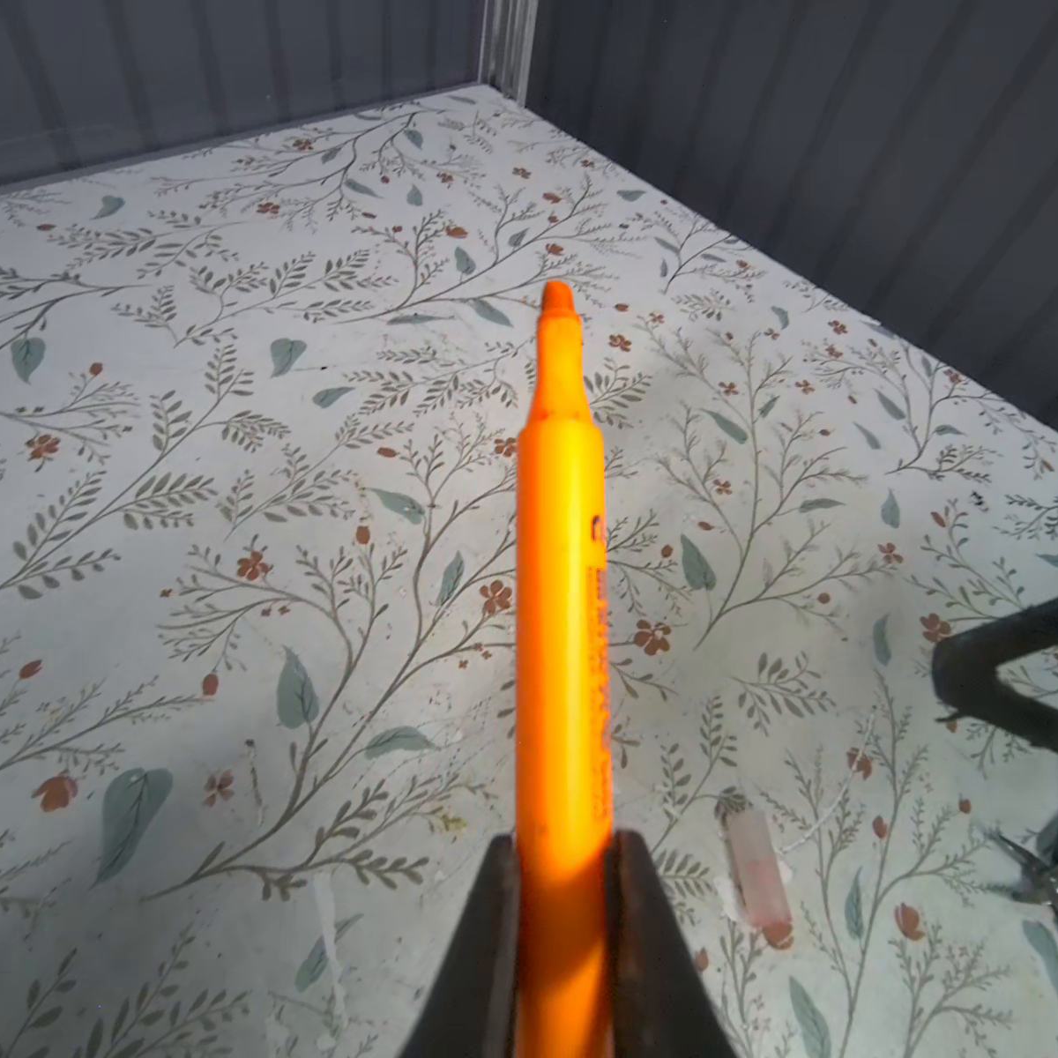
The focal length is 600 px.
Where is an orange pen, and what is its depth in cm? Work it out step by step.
Position in the image: (564, 780)
Edge pixels: (517, 669), (607, 669)
Apparent size = 607 - 517 = 90 px
True size ≈ 1.4 cm
Distance = focal length · true size / apparent size = 600 · 1.4 / 90 = 9.3 cm
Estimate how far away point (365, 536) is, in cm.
28.0
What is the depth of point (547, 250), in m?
0.452
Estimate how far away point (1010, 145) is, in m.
0.437
